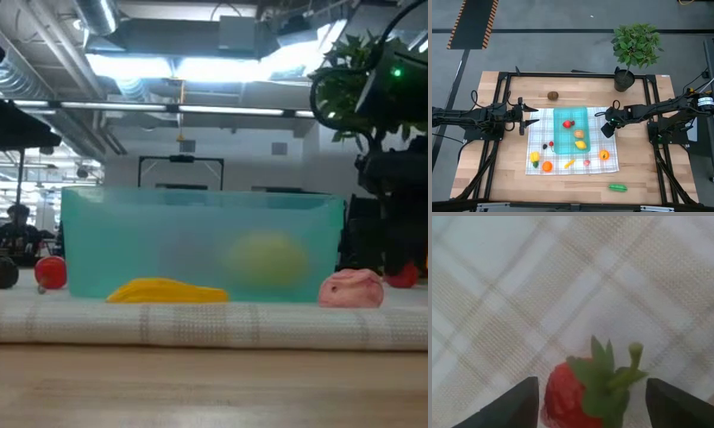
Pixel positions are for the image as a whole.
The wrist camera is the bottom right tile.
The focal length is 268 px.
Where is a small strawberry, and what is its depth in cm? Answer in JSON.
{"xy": [585, 402], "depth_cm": 10.2}
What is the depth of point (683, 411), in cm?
8.1
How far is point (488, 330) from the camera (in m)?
0.130
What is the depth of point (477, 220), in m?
0.130
